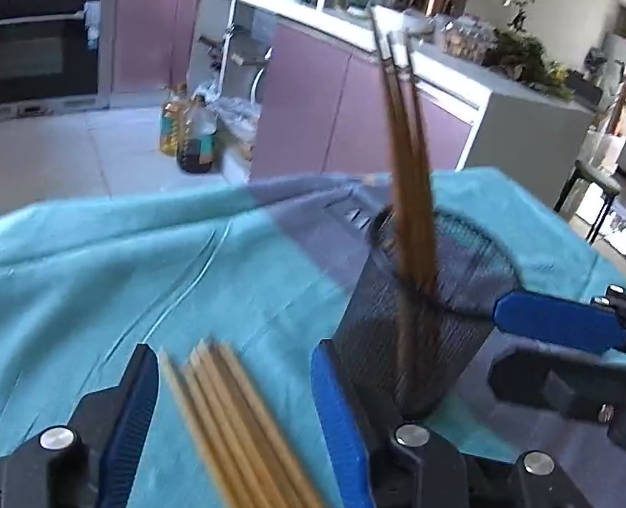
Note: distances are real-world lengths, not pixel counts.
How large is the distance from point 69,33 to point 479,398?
228.2 centimetres

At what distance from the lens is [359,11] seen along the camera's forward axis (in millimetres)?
1338

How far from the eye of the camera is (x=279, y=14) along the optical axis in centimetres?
125.7

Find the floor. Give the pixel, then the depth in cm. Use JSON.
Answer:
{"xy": [139, 163], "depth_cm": 176.2}

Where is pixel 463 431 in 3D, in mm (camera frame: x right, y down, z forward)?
(95, 106, 244)

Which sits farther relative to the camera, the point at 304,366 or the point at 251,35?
the point at 251,35

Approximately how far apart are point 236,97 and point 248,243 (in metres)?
1.53

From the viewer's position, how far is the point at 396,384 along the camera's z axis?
22.9 centimetres

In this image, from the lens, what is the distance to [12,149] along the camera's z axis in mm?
1613

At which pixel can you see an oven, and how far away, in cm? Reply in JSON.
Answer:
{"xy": [33, 38], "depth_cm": 164.0}

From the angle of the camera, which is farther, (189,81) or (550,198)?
(189,81)

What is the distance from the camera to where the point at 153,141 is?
1.94 metres

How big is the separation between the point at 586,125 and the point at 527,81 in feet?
0.90

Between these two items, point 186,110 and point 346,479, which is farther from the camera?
point 186,110

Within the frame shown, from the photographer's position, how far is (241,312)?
275mm

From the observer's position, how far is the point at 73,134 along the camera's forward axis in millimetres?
1831

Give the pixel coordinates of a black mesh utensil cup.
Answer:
(426, 309)

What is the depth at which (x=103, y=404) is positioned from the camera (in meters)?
0.08

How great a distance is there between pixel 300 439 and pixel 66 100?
2.32m

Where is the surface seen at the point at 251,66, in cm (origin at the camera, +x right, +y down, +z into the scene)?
(-22.3, -73.3, 160.9)
